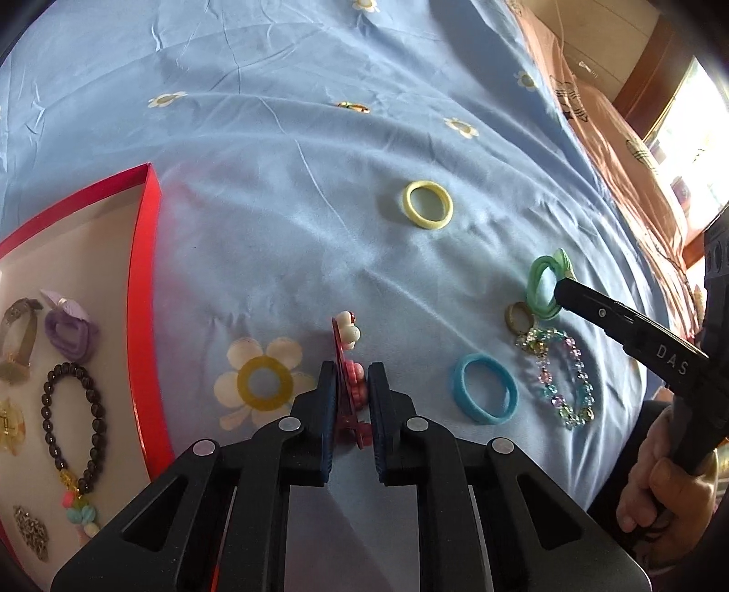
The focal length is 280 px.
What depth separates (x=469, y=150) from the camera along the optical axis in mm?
213

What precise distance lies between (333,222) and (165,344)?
0.116 m

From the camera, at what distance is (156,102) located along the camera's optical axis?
189 mm

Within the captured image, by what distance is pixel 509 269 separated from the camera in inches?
6.85

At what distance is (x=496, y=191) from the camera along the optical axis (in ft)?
0.686

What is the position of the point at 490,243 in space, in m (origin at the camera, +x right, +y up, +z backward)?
(0.099, 0.040, -0.182)

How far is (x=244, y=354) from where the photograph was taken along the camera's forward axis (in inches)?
4.81

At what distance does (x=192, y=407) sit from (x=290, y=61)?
37.3cm

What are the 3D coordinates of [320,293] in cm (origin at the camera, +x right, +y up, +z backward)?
(-1.6, 0.3, -14.3)

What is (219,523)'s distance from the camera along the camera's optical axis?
0.051m

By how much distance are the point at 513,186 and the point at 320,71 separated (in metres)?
0.260

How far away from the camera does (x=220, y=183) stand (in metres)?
0.160

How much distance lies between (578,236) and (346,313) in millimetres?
267

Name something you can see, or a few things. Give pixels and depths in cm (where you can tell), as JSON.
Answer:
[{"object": "pastel bead bracelet", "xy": [563, 374]}, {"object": "blue hair tie", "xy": [484, 388]}, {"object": "yellow ring", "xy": [427, 204]}, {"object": "red box", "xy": [139, 292], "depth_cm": 10.3}, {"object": "purple hair tie", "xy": [71, 335]}, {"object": "dark bead bracelet", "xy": [73, 428]}]

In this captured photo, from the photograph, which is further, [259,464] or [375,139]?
[375,139]

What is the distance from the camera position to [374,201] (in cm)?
17.5

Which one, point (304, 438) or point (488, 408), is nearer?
point (304, 438)
